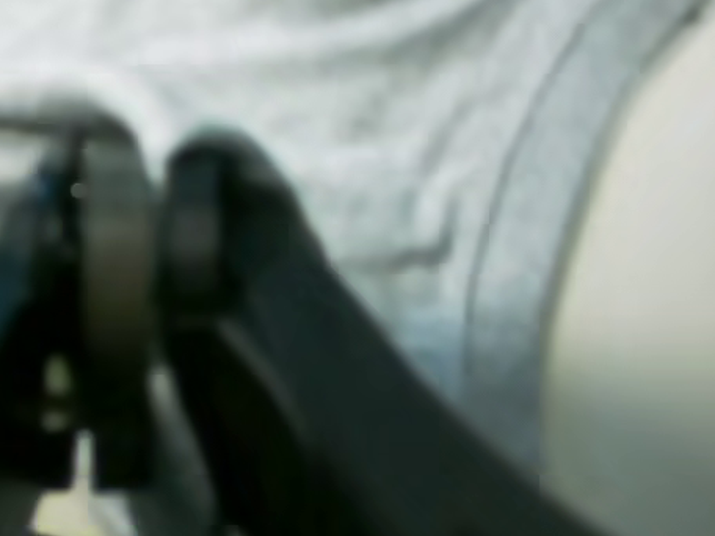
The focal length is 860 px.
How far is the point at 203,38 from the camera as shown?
26.9cm

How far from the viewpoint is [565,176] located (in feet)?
0.927

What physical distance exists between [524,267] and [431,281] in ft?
0.092

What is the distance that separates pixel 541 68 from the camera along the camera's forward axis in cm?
28.9

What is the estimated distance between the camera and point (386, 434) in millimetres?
72

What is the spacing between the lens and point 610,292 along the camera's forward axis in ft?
0.927

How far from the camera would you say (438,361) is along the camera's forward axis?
26.8 centimetres

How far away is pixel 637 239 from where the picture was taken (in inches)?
11.20

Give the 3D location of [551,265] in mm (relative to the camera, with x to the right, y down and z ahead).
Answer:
(55, -1, 280)

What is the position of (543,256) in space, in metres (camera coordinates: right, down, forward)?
(0.053, -0.004, 0.279)

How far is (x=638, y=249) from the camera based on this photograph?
28.4 cm

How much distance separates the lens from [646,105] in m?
0.290

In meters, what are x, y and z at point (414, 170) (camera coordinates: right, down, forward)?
(0.016, -0.031, 0.278)
